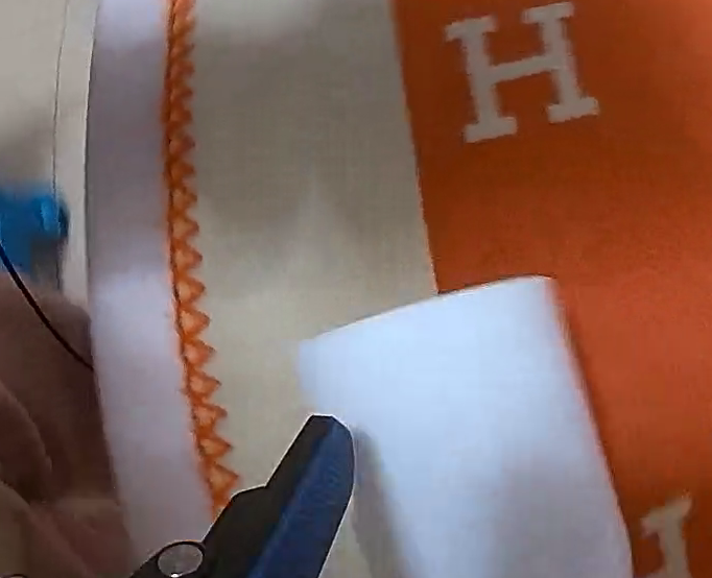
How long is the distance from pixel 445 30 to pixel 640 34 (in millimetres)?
72

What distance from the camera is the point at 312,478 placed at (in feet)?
0.35

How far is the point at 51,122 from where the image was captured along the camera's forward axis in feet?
3.49

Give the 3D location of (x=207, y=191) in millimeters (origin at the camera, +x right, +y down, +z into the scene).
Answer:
(-50, -31, 206)

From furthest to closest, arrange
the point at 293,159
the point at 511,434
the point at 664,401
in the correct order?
the point at 293,159
the point at 664,401
the point at 511,434

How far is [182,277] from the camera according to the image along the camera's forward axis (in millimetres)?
202

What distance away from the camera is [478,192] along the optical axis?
0.649 ft

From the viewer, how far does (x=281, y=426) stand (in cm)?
19.2

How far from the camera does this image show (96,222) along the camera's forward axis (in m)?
0.21

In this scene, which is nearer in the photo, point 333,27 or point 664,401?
point 664,401

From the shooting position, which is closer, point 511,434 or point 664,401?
point 511,434

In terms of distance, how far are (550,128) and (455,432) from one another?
118 millimetres

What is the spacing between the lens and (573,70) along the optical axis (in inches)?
7.94

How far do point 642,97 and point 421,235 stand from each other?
92mm

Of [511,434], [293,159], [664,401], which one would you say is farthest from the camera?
[293,159]

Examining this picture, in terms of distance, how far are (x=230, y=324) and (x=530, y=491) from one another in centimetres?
10.9

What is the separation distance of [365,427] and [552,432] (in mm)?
41

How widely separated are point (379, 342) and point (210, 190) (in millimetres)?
100

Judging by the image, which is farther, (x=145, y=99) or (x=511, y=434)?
(x=145, y=99)

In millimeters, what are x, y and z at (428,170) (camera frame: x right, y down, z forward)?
(23, -38, 200)

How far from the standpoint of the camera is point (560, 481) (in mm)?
130

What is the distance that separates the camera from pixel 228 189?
0.21m

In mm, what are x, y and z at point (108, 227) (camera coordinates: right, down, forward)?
(-87, -20, 209)
